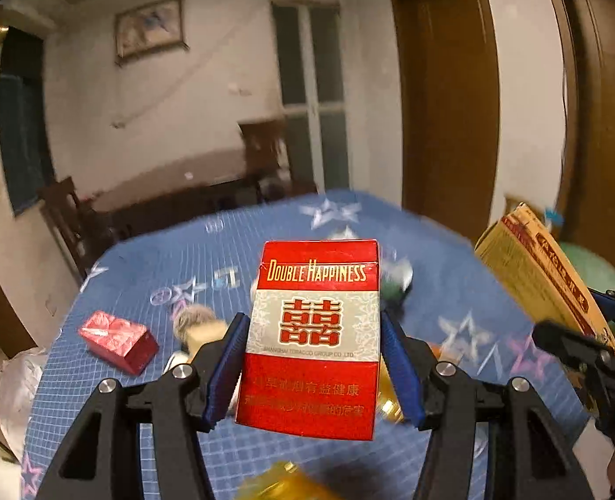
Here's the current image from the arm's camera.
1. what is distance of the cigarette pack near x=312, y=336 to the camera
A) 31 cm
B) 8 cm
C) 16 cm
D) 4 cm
B
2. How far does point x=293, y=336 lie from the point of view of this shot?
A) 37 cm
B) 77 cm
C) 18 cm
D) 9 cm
D
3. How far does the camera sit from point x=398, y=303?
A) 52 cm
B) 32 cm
B
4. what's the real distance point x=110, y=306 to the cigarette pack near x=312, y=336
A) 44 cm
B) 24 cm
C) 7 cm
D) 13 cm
A
